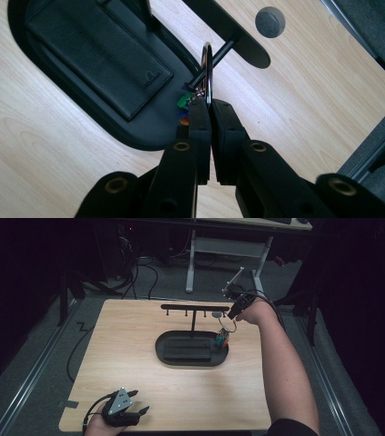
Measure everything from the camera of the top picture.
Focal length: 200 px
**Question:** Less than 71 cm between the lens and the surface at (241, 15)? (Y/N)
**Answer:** Y

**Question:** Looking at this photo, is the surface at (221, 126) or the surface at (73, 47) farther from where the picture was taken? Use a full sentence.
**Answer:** Measured from the camera, the farther of the surface at (221, 126) and the surface at (73, 47) is the surface at (73, 47).

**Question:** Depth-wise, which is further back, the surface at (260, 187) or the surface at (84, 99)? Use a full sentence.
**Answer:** Measured from the camera, the farther of the surface at (260, 187) and the surface at (84, 99) is the surface at (84, 99).

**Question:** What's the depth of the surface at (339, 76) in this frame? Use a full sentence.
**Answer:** From the look of it, the surface at (339, 76) is 32.5 cm from the camera.

